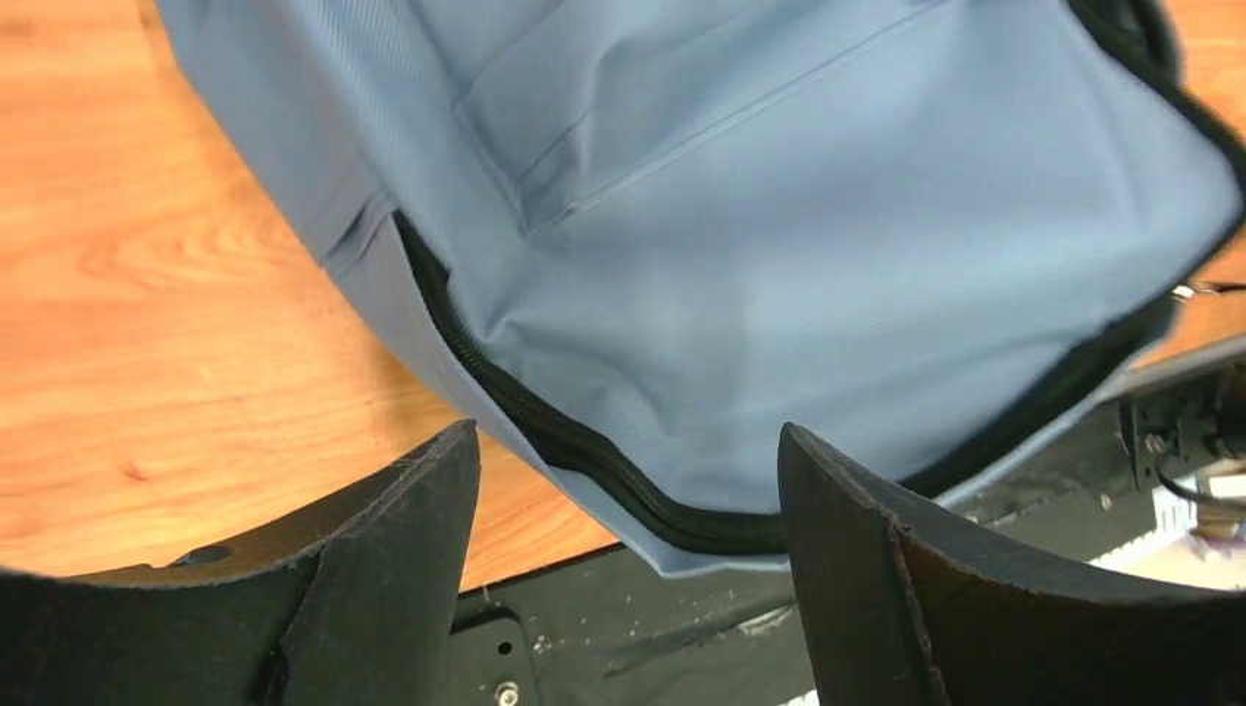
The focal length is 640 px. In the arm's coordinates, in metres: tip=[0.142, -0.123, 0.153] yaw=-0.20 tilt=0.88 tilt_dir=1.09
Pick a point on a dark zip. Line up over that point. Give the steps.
Dark zip: pixel (506, 402)
Going straight down, the gripper lands at: (573, 404)
Gap right in the image ≈ -0.023 m
Gap up in the image ≈ 0.003 m
Image right, in the arm's axes = (cos(yaw), sin(yaw)) = (cos(-0.20), sin(-0.20)) = (0.980, -0.199)
Image up, in the arm's axes = (-sin(yaw), cos(yaw)) = (0.199, 0.980)
Move = gap right * image right + gap up * image up = -0.023 * (0.980, -0.199) + 0.003 * (0.199, 0.980) = (-0.022, 0.008) m
New position = tip + move = (0.142, -0.123) + (-0.022, 0.008) = (0.120, -0.115) m
Length of the move = sqrt((-0.022)^2 + 0.008^2) = 0.023 m
Already lined up (within 0.02 m)? 0.023 >= 0.02, so no
